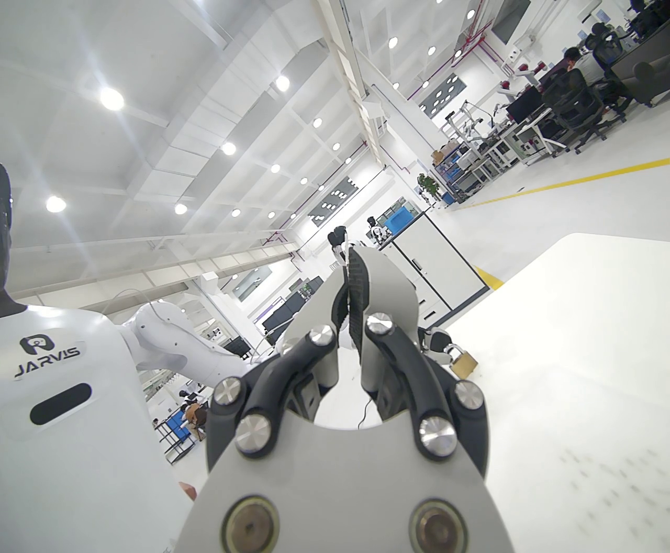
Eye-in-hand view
Query: Which object lies further away from the lens, the surface at [477, 63] or the surface at [170, 220]?
(a) the surface at [170, 220] (b) the surface at [477, 63]
Result: b
Query: Let me check the distance from the surface at [268, 105] to the surface at [170, 220].
(a) 15.8 feet (b) 8.1 feet
Result: b
Query: Distance between the surface at [181, 222] and the surface at [107, 164] please
(a) 11.0 feet (b) 43.9 feet (c) 22.0 feet (d) 5.5 feet
Result: d
